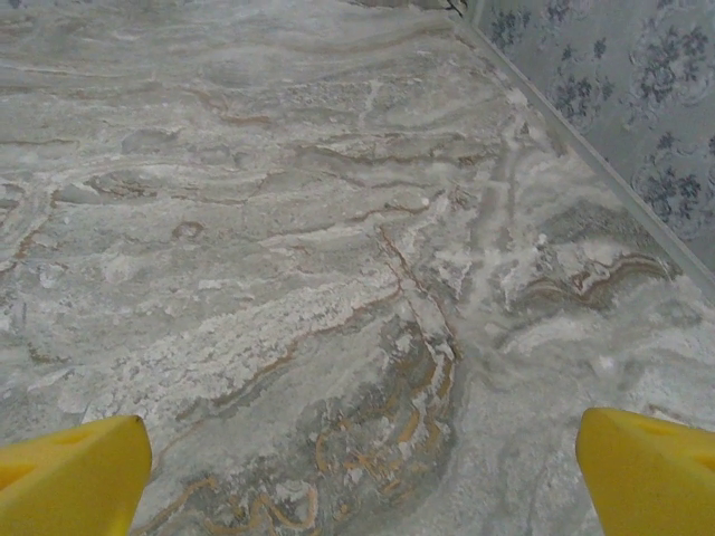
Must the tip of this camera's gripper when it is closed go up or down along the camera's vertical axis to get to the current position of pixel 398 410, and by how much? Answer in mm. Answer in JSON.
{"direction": "down", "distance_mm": 20}

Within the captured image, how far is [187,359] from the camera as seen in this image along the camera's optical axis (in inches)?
7.02

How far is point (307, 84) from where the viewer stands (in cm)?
29.7

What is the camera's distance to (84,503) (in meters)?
0.073

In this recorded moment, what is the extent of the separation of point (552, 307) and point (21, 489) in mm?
197

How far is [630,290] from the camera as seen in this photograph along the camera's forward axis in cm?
21.0

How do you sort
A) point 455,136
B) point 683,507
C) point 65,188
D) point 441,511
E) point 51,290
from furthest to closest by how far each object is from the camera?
point 455,136 > point 65,188 > point 51,290 > point 441,511 > point 683,507

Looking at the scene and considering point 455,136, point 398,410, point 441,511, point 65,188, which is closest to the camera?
point 441,511

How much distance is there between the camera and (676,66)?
0.882 ft

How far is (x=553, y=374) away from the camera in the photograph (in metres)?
0.182

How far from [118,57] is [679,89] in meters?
0.374

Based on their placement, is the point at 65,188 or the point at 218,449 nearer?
the point at 218,449

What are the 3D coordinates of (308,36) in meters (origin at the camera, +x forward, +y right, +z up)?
(0.336, -0.039, 0.180)

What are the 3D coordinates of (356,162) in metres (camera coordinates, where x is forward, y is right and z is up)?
(0.253, -0.001, 0.061)

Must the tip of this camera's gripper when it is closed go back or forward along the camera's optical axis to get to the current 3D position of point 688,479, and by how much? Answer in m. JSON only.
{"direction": "back", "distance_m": 0.030}

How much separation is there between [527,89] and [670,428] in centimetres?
28.4

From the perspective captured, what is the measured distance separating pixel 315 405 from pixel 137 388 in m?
0.070

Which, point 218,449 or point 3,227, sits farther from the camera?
point 3,227

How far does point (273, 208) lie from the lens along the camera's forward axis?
0.229 m

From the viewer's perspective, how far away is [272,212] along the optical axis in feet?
0.746

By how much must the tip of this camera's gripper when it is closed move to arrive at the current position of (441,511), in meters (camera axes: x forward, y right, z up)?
(0.057, 0.028, -0.049)

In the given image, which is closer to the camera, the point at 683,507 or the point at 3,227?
the point at 683,507

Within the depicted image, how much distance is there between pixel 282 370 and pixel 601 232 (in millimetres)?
179

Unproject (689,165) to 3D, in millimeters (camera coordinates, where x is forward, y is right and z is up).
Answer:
(274, 210, 65)

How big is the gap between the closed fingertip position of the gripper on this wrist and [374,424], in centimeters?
7.8

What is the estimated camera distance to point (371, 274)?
20.8 cm
